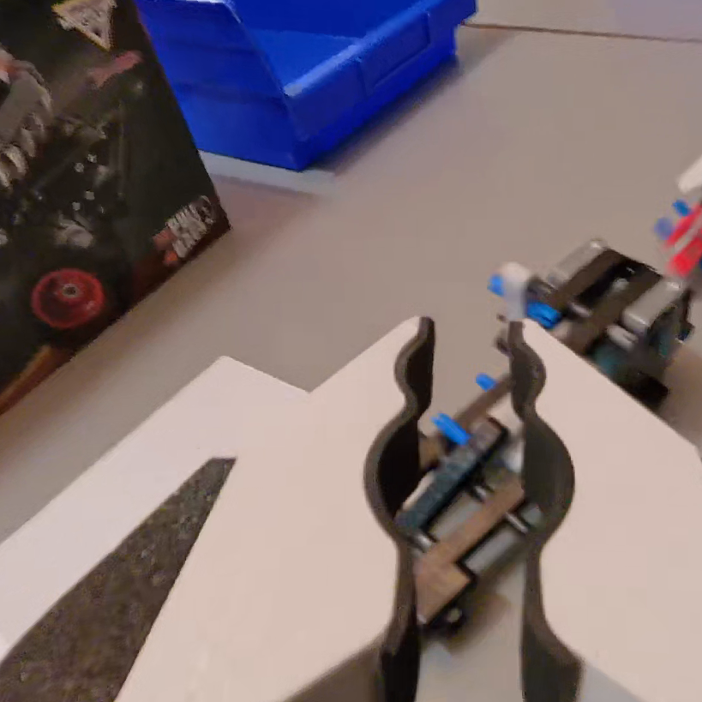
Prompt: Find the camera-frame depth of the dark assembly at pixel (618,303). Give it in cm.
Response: The depth is 20.3 cm.

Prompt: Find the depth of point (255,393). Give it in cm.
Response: The depth is 30.9 cm.

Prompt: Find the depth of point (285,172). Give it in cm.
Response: The depth is 45.7 cm.

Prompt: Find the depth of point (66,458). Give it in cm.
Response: The depth is 31.0 cm.

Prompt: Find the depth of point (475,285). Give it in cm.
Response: The depth is 32.8 cm.

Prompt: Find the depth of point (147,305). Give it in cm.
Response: The depth is 38.1 cm.

